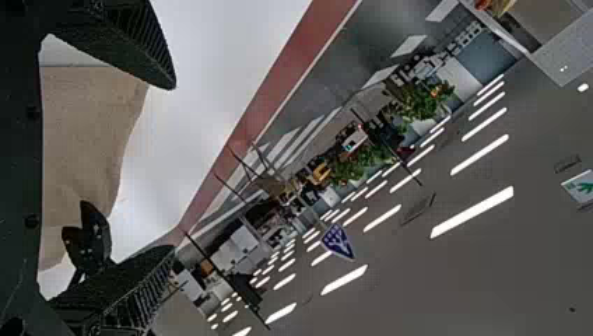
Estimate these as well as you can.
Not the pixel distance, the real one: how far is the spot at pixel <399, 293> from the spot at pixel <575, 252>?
roughly 2.02 m

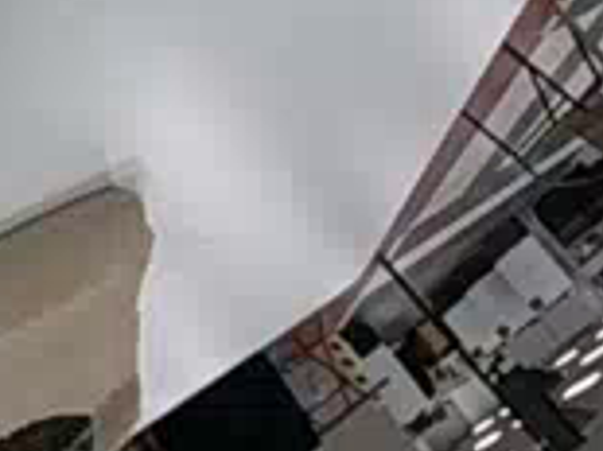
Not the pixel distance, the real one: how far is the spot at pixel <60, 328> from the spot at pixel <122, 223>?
roughly 0.09 m

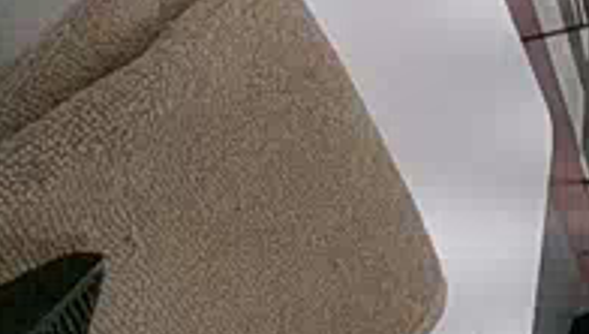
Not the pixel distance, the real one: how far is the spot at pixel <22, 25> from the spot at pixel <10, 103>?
roughly 0.04 m

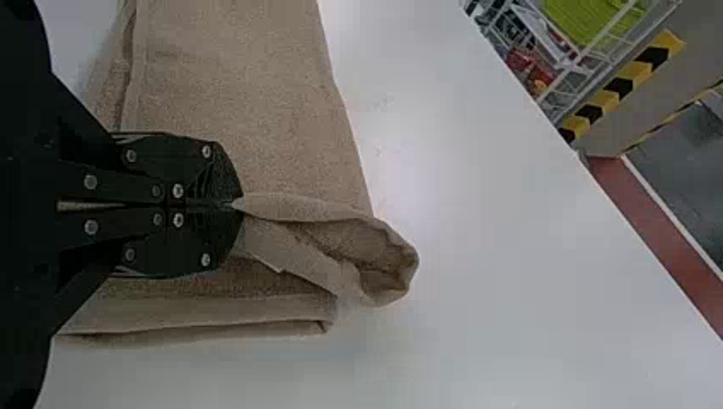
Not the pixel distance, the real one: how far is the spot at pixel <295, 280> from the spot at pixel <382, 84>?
roughly 0.27 m

